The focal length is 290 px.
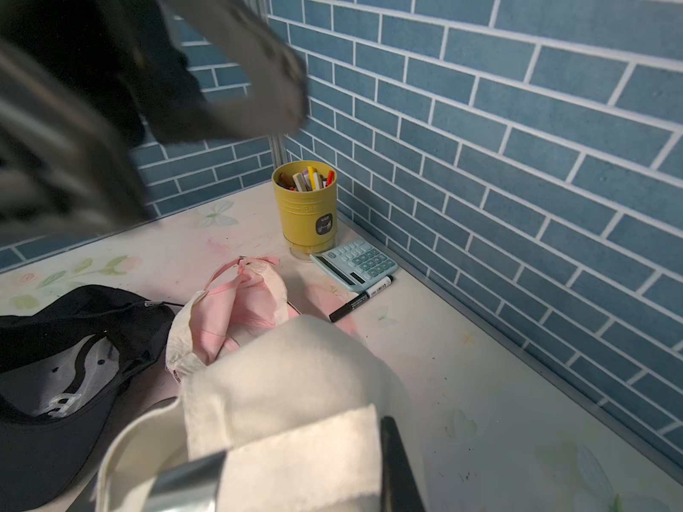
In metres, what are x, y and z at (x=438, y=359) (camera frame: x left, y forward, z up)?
(-0.162, 0.455, -0.160)

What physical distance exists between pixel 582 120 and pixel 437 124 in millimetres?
193

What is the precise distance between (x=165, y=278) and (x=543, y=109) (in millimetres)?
663

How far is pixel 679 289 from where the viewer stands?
0.934 feet

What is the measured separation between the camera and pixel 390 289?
563 millimetres

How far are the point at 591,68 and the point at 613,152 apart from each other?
0.087 metres

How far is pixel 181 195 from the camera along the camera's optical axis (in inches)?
31.15

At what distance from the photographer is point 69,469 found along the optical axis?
0.347 m

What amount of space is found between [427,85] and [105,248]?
69.5 centimetres

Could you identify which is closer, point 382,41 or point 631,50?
point 631,50

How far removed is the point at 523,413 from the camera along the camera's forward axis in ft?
1.284

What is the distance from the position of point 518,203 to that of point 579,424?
31.1cm

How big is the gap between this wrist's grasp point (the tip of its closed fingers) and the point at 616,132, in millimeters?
384

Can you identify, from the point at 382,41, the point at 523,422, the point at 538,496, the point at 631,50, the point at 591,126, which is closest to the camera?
the point at 631,50

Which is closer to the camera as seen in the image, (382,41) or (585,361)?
(585,361)

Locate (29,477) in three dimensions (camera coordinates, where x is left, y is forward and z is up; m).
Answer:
(0.345, 0.348, -0.230)

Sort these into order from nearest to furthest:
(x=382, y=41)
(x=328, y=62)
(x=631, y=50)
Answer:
(x=631, y=50) < (x=382, y=41) < (x=328, y=62)

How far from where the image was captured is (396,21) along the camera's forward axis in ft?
1.427

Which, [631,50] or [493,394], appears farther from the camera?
[493,394]

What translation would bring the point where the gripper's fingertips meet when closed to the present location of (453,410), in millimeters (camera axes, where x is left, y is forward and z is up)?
(-155, 306, -157)

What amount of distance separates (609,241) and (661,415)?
0.243 meters

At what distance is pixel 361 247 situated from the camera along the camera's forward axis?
0.620 metres

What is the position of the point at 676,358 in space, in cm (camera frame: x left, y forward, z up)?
(-40.8, 30.7, -11.6)

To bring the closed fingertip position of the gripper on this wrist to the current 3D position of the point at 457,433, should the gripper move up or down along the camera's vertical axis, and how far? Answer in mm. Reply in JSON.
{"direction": "down", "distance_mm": 176}

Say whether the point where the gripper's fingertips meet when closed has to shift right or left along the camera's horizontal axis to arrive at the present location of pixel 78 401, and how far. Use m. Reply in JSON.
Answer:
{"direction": "left", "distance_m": 0.362}

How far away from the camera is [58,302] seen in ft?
1.397

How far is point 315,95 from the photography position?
65.9 cm
